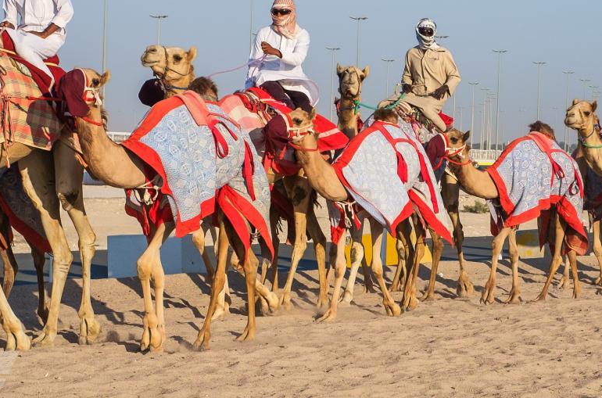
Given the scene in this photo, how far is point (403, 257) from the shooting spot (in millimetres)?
13652

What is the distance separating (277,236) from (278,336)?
2.65 metres

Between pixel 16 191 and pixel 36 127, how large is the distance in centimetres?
110

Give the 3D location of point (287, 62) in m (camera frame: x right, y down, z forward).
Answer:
(-0.13, -1.32, 12.43)

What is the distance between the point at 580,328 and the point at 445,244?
9.46 m

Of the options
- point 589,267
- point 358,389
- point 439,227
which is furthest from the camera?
point 589,267

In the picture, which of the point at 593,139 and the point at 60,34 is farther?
the point at 593,139

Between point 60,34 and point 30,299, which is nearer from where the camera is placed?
point 60,34

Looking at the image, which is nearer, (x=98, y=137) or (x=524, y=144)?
(x=98, y=137)

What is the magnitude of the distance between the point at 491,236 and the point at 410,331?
51.8 ft

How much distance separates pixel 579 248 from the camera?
14.0m

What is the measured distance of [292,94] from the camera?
12.4 metres

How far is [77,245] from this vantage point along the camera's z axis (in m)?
22.5

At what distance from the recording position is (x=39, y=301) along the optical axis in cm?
1142

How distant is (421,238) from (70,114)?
4.44 metres

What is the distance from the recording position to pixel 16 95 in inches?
378

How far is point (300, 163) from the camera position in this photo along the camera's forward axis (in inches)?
443

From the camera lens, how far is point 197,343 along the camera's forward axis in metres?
9.85

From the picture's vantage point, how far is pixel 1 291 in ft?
31.9

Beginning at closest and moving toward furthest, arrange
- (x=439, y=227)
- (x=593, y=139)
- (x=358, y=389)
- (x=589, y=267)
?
(x=358, y=389) → (x=439, y=227) → (x=593, y=139) → (x=589, y=267)

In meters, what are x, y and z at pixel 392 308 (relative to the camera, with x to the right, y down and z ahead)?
(0.88, 1.05, 12.09)

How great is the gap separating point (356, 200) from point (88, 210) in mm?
22410

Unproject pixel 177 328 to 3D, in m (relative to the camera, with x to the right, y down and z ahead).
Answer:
(-1.07, 1.13, 11.14)
